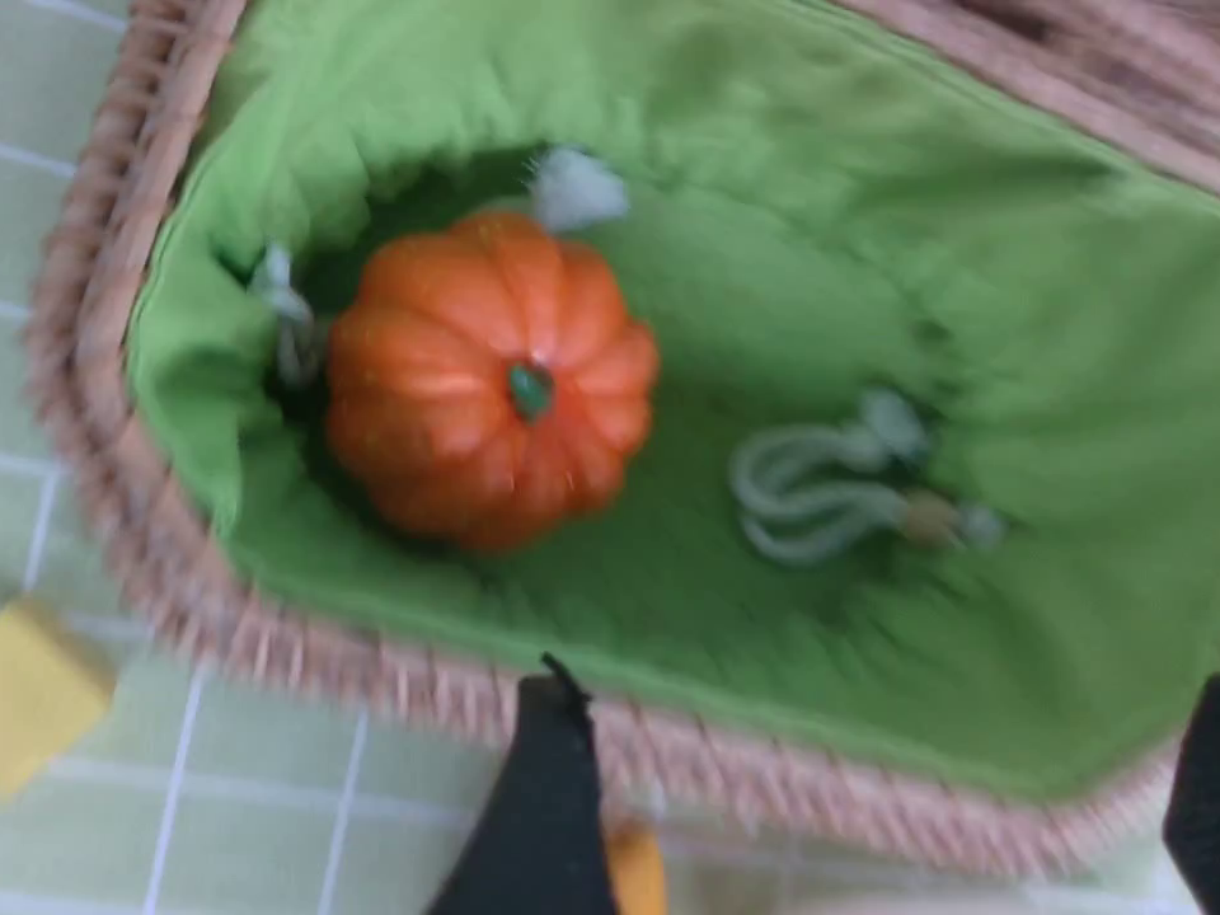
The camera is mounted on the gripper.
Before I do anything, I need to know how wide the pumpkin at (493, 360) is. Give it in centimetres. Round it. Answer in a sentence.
Measured across, the pumpkin at (493, 360) comes to 8 centimetres.
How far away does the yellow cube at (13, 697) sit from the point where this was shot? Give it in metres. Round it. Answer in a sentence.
From the viewpoint of this photo, the yellow cube at (13, 697) is 0.27 metres away.
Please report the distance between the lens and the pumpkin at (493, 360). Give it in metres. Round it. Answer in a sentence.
The pumpkin at (493, 360) sits 0.27 metres from the camera.
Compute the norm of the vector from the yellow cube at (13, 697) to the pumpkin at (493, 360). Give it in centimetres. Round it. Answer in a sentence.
Measured point to point, the yellow cube at (13, 697) and the pumpkin at (493, 360) are 14 centimetres apart.
